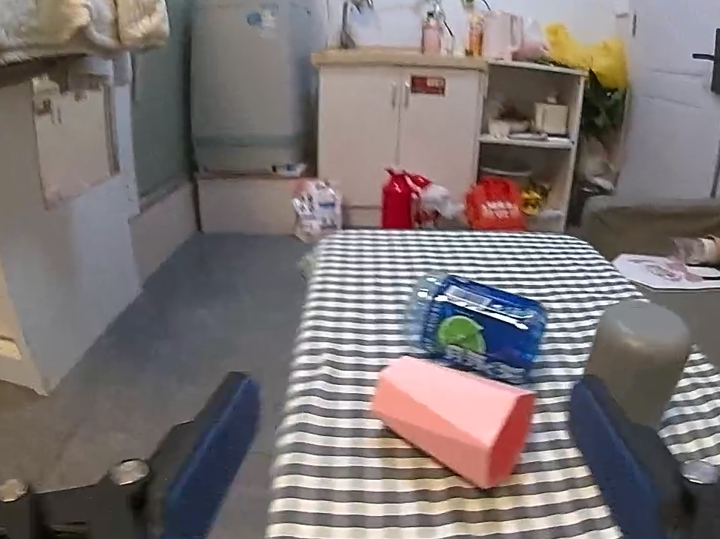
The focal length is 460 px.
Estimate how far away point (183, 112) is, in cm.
178.7
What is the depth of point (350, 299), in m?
0.484
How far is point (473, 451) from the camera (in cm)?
24.3
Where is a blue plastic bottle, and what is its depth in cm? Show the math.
Location: (476, 326)
Endpoints: (409, 305), (538, 347)
Size in pixels = √((538 − 409)² + (347 − 305)²) = 136 px
Actual size ≈ 11.0 cm
Distance from the camera = focal length × actual size / size in pixels = 460 × 11.0 / 136 = 37.2 cm
